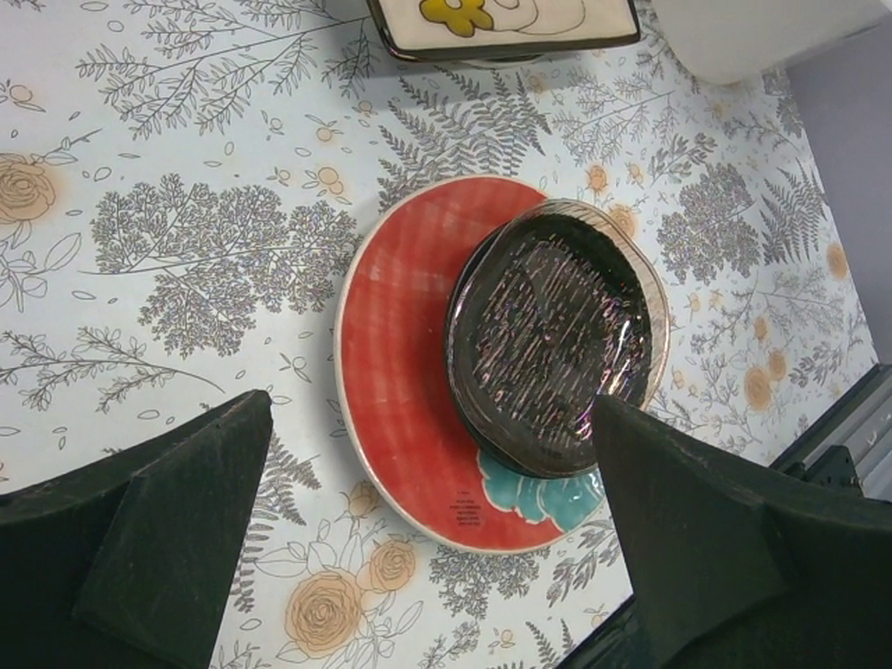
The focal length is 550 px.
Please estimate how far the red-and-teal round plate near (x=416, y=449) lies ahead of the gripper tips along its pointing axis. Roughly is fine.
To be level with the red-and-teal round plate near (x=416, y=449), the gripper must still advance 6 cm.

Please estimate how far the cream square floral plate near (x=420, y=28) lies ahead of the gripper tips along its pointing axis. Roughly is fine.
To be level with the cream square floral plate near (x=420, y=28), the gripper must still advance 23 cm.

How far do I need to slide sideways to line up with the red-and-teal round plate near (x=416, y=449)? Roughly is fine.
For the fingers to line up with the red-and-teal round plate near (x=416, y=449), the hand should shift 1 cm to the left.

